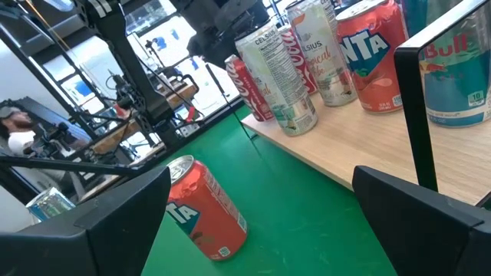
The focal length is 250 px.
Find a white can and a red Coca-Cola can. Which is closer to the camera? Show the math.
White can: at (259, 44), depth ≈ 29.2 cm
Red Coca-Cola can: at (241, 77), depth ≈ 39.0 cm
Depths: 29.2 < 39.0
Closer: white can
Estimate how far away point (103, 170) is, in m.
0.645
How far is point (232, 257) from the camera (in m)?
0.299
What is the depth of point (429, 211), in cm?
7.1
